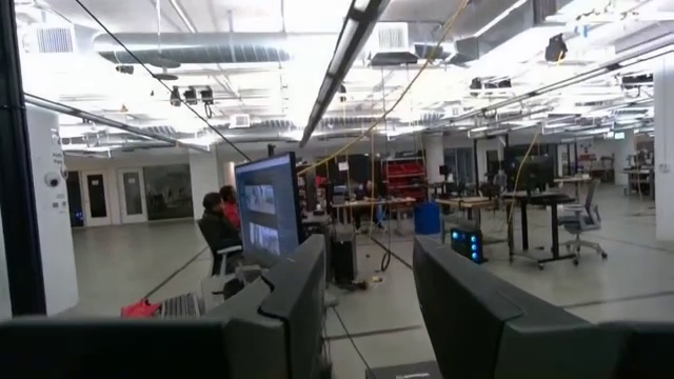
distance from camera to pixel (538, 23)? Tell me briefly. Pixel (538, 23) sits 327 cm from the camera.
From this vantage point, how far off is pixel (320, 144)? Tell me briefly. From where the picture was taken, pixel (320, 144) is about 600 cm away.
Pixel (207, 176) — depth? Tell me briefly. Looking through the camera, pixel (207, 176) is about 595 cm away.
